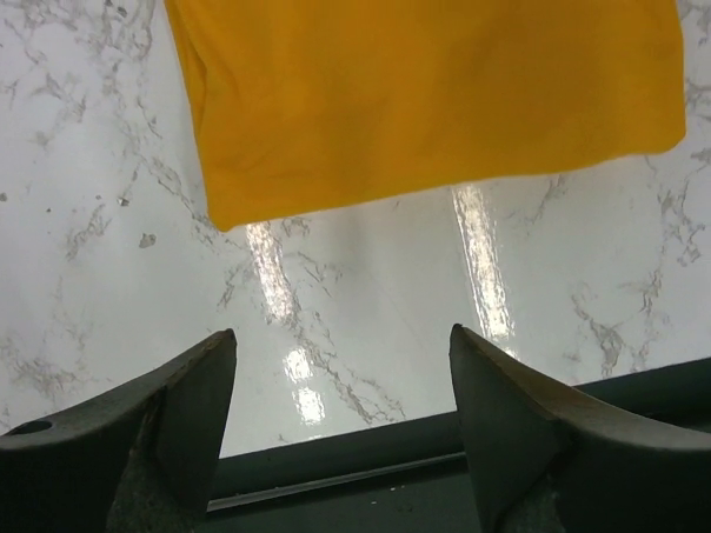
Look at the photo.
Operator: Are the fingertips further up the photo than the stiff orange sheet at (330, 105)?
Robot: No.
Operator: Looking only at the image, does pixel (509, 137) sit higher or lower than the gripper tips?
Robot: Higher.
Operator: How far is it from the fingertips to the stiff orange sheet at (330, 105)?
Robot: Roughly 12.0 cm.
